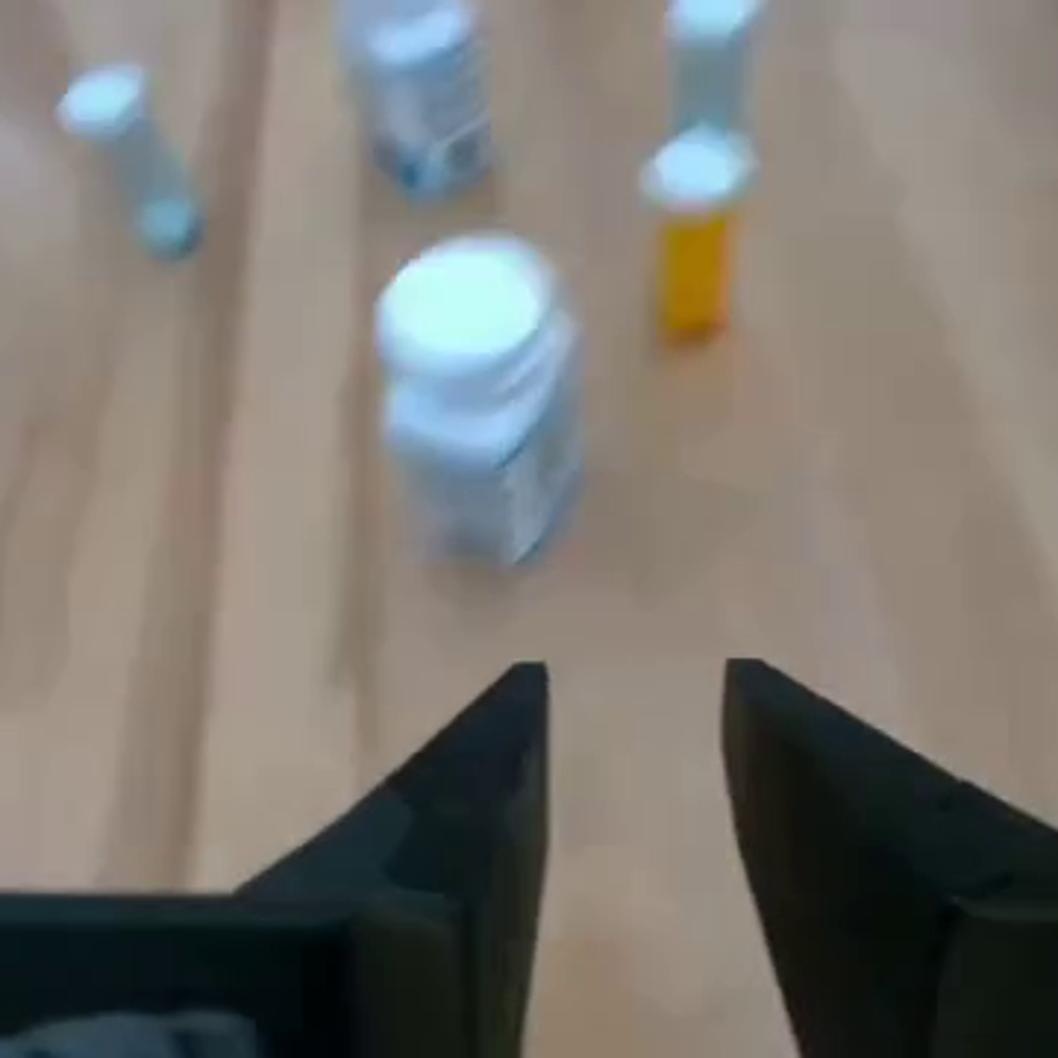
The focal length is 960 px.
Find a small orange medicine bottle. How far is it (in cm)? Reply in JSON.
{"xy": [697, 174], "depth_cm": 26.9}
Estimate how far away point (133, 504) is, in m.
0.303
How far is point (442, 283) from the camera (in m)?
0.226
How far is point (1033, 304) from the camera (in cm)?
30.8
